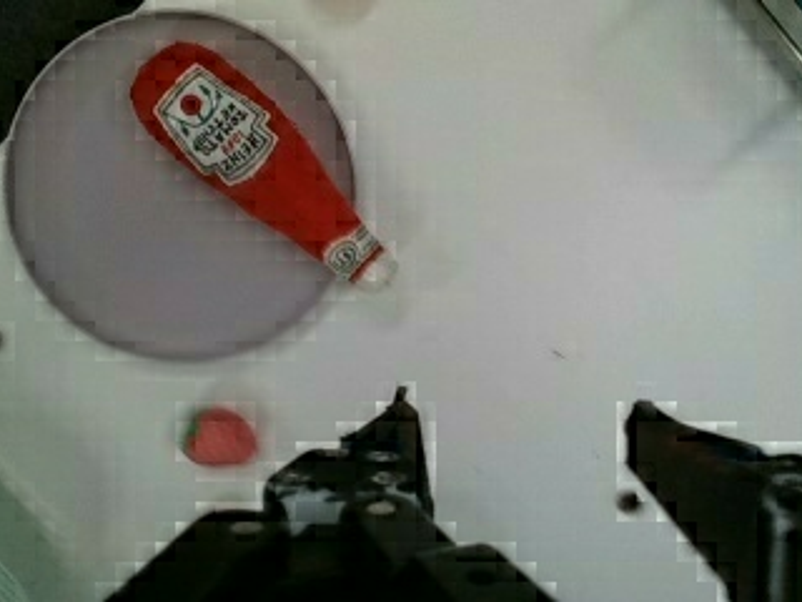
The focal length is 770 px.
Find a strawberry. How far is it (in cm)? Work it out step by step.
Position in the image: (219, 437)
Edge pixels: (186, 436), (254, 436)
Span in the image = 254 - 186 = 68 px
Physical span ≈ 4.8 cm
Depth = focal length * physical span / span in the image = 770 * 4.8 / 68 = 54.4 cm
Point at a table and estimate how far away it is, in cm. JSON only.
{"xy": [610, 227], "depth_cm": 56.6}
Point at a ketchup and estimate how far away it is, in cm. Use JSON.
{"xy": [249, 156], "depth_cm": 50.4}
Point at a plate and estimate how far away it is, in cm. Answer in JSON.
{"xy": [104, 252], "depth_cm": 54.2}
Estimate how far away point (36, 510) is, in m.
0.55
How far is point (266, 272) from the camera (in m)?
0.55
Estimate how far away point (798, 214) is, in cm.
56.6
